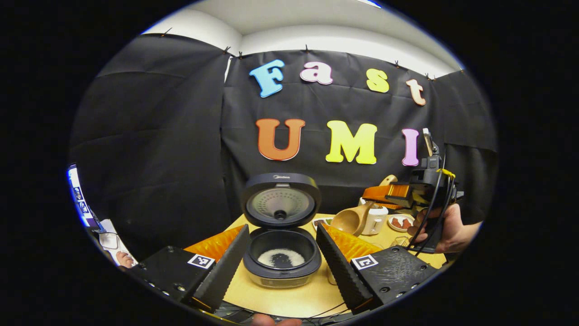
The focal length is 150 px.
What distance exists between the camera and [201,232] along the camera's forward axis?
789mm

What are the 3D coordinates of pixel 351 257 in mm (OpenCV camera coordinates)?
(44, 73, 73)

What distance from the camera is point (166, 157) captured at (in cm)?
58.6

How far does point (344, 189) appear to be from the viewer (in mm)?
845

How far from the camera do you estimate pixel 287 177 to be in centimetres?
32.4

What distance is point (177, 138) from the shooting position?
63.4 centimetres

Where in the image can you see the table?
(289, 299)

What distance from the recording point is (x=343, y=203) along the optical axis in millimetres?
851

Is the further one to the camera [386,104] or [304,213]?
[386,104]

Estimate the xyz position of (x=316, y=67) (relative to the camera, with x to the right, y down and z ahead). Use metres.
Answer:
(0.198, -0.760, 0.777)

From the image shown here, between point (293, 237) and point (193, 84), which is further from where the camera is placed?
point (193, 84)

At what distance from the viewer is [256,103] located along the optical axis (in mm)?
889

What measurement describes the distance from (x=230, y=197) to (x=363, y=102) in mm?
1203

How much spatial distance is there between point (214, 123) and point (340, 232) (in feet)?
3.252

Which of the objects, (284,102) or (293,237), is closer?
(293,237)

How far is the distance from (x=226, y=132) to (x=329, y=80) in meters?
0.801

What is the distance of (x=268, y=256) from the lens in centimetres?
38.2

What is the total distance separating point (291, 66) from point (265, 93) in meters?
0.301
